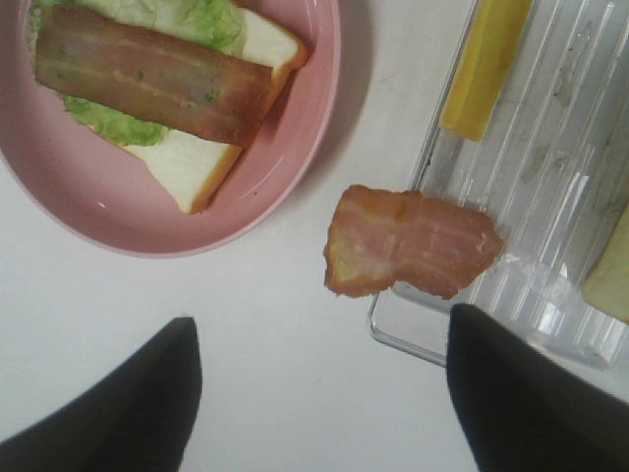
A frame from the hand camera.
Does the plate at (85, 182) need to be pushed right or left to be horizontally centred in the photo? right
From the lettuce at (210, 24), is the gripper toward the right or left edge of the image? right
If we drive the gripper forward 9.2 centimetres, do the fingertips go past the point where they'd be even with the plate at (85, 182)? no
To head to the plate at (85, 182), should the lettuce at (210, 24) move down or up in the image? down
